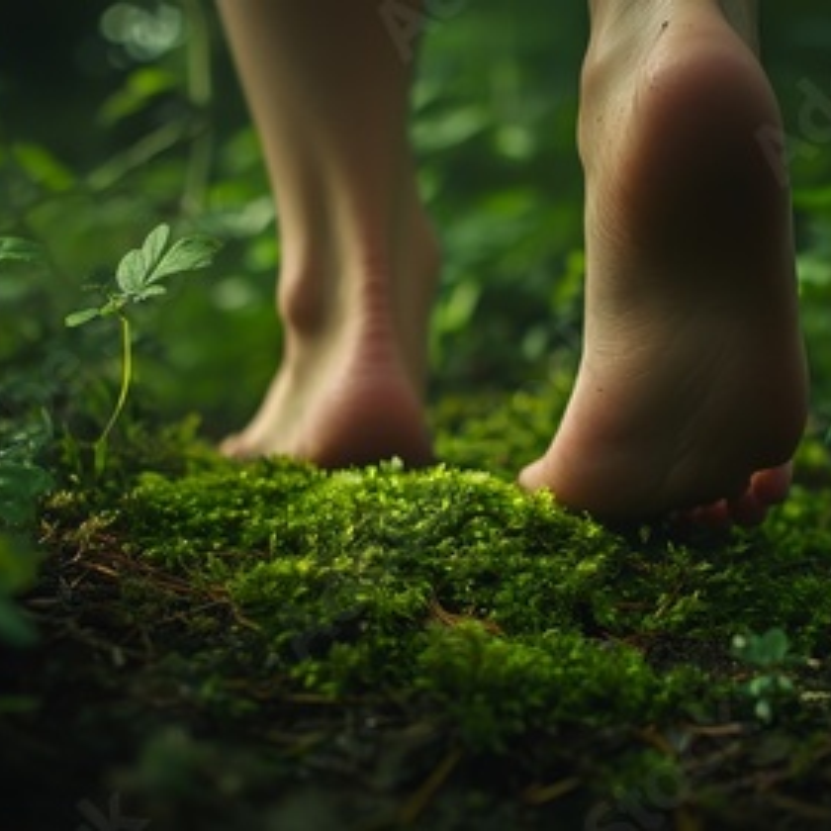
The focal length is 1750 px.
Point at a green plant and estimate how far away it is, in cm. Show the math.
Location: (135, 292)
Opposite edges: (96, 464), (167, 227)
Size in pixels = sqrt((167 - 96)^2 + (464 - 227)^2) = 247 px
Actual size ≈ 13.0 cm
Distance from the camera = focal length * actual size / size in pixels = 1750 * 13.0 / 247 = 92.1 cm
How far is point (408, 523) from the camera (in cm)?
94.9
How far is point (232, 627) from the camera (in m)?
0.859
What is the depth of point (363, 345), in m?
1.078
